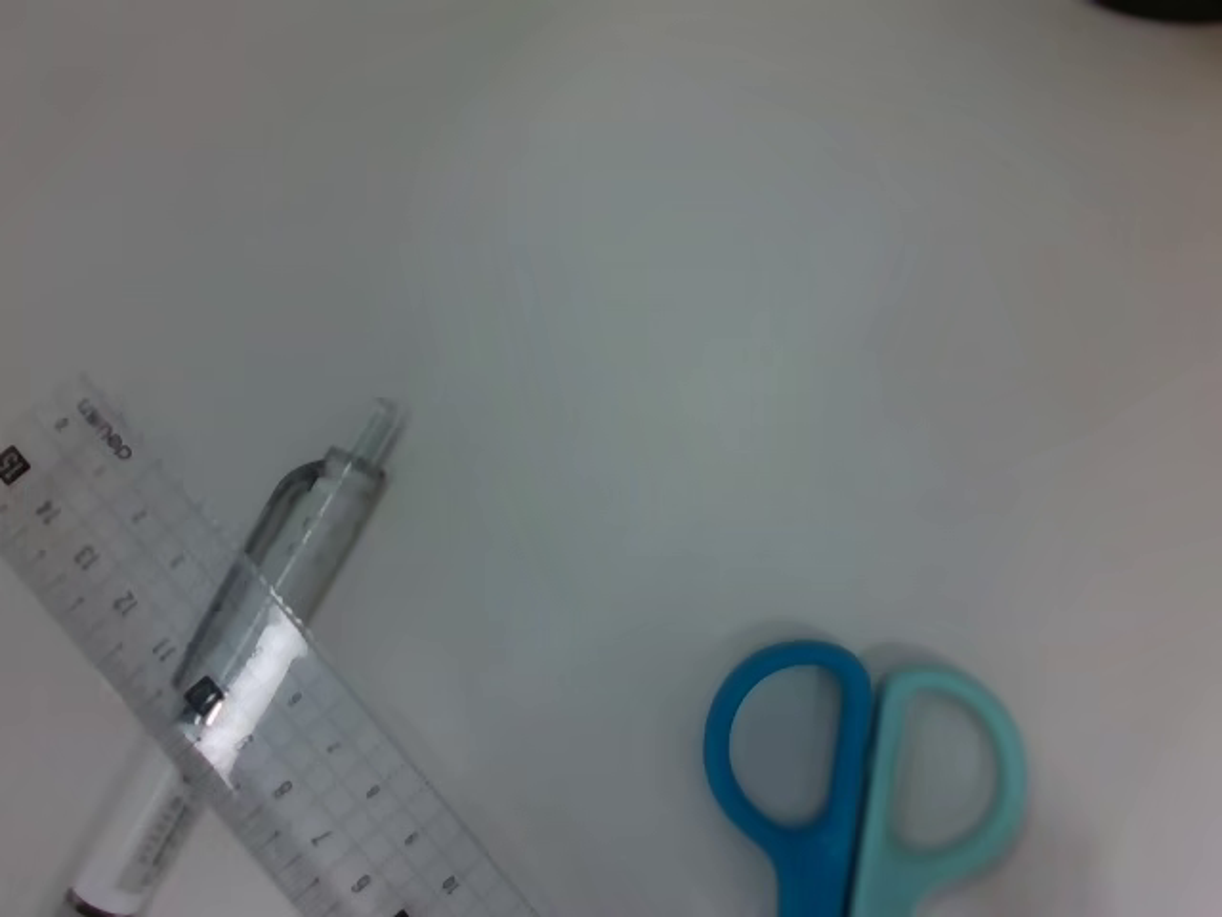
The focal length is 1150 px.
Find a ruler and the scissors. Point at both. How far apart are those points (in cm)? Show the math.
Ruler: pixel (125, 562), depth ~ 20.2 cm
Scissors: pixel (850, 845), depth ~ 18.9 cm
Difference across the image ~ 13.1 cm
Depth difference = 20.2 - 18.9 = 1.3 cm
Distance = sqrt(difference across the image**2 + depth difference**2) = sqrt(13.1**2 + 1.3**2) = 13.2 cm
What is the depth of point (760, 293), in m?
0.209
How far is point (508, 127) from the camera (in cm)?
21.5
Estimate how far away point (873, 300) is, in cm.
20.8
